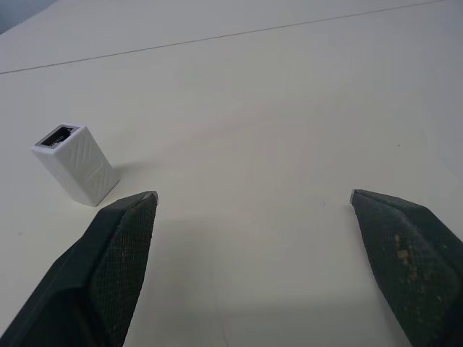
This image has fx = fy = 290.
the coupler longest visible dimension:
0.04 m.
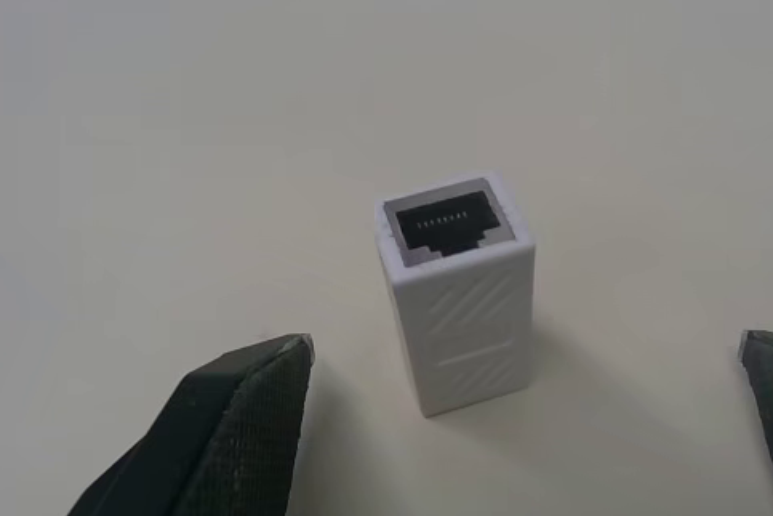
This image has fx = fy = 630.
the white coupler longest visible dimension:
0.04 m.
